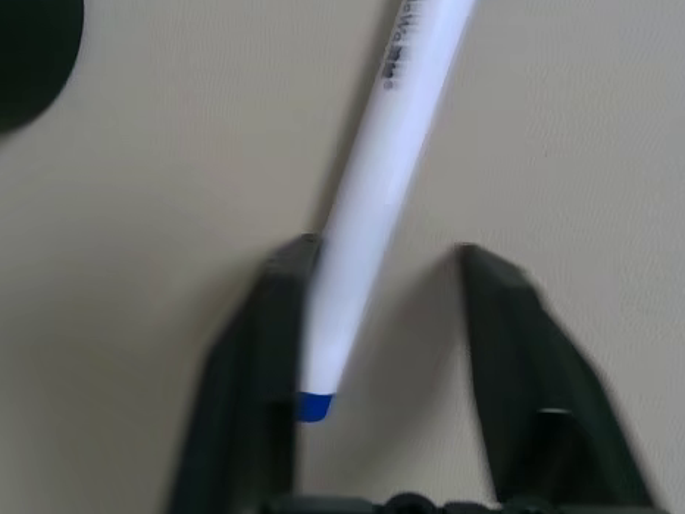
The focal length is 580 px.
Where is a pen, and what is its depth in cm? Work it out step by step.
Position in the image: (390, 140)
Opposite edges: (358, 133), (419, 153)
Span in the image = sqrt((419 - 358)**2 + (153 - 133)**2) = 64 px
True span ~ 1.4 cm
Depth = focal length * true span / span in the image = 580 * 1.4 / 64 = 12.7 cm
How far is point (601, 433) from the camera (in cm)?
7.4
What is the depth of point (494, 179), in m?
0.134
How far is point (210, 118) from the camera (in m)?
0.146
